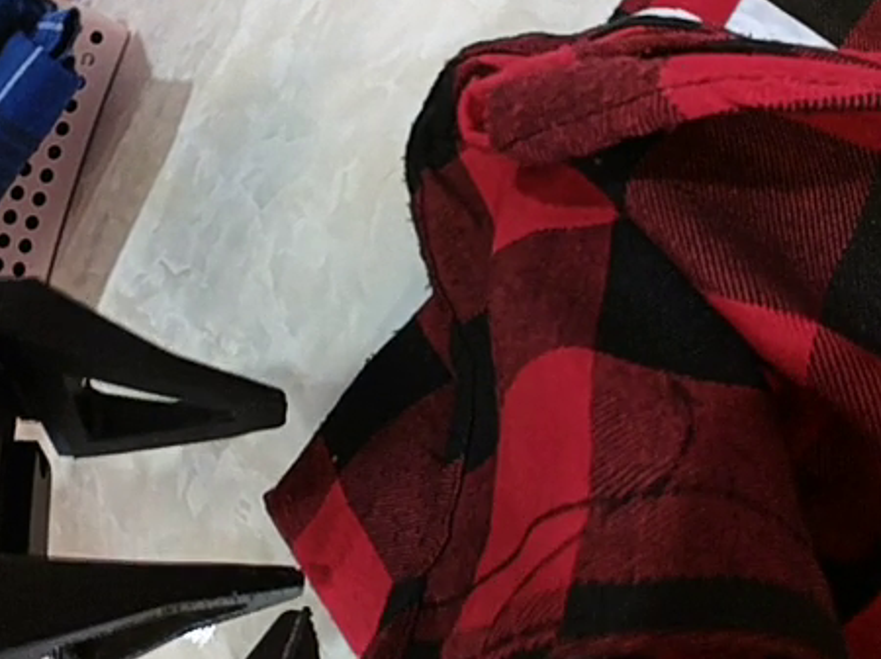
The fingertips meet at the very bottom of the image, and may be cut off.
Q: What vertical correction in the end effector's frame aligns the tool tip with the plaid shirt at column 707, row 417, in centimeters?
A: 3.7 cm up.
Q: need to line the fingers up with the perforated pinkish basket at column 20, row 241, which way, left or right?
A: Left.
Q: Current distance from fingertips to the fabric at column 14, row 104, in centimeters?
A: 26.7 cm.
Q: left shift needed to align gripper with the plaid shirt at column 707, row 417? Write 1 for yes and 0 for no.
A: 0
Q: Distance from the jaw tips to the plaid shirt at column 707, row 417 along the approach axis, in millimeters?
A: 7 mm.
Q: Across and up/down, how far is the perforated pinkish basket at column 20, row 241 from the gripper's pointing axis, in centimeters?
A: 25.1 cm to the left and 3.0 cm down.
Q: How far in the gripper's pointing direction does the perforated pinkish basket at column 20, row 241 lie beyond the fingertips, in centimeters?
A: 27.3 cm.
